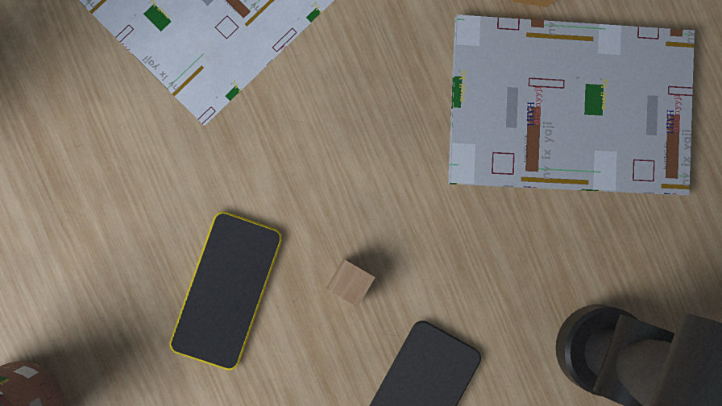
The phone located at [226, 291] — depth?
=> 76.3 cm
what is distance of the cube located at [350, 283] to the camera
=> 74.9 cm
How far do you reckon the book located at [570, 105] is from the phone located at [226, 291]?
=> 38.8 cm
Give the depth of the point at [241, 263] relative to the camera.
=> 76.5 cm
I'd like the distance from the camera to the point at [437, 242].
=> 79.0 cm
The book located at [570, 105] is how far from the camera?
=> 79.5 cm
